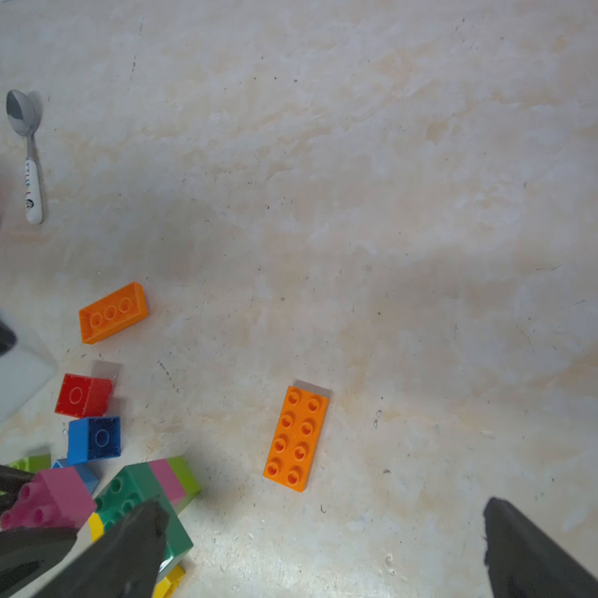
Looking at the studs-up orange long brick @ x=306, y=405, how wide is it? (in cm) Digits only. 3.1
